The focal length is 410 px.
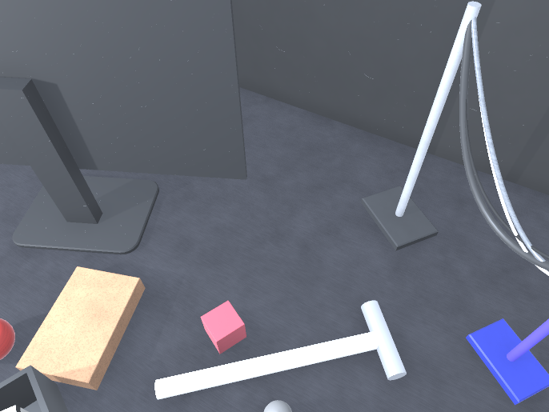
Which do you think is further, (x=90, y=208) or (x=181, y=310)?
(x=90, y=208)

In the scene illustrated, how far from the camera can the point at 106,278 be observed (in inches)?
24.66

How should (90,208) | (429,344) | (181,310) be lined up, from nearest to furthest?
(429,344) < (181,310) < (90,208)

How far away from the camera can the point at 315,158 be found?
84.6 centimetres

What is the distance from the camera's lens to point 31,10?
1.540 ft

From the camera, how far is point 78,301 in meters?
0.60

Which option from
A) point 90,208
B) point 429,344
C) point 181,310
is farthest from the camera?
point 90,208

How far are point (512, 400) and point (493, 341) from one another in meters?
0.08

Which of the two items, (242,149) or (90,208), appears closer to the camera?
(242,149)

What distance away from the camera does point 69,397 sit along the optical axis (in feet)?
1.79

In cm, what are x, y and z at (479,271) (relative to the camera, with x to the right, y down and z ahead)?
(34.3, 11.0, 66.4)

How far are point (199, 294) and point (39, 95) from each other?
14.05 inches

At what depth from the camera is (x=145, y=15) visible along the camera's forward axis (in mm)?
460

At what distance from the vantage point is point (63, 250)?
27.48 inches

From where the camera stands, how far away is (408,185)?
66.3 centimetres

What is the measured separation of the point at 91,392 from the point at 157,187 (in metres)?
0.37

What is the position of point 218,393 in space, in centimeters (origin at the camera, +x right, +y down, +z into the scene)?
(-7.6, 25.4, 54.6)

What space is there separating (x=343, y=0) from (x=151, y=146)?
1.424 feet

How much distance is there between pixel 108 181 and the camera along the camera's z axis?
79.4 cm

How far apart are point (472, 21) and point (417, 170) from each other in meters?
0.23

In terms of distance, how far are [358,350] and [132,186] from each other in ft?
1.66

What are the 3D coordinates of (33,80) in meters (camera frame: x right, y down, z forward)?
(-0.311, -0.162, 0.540)
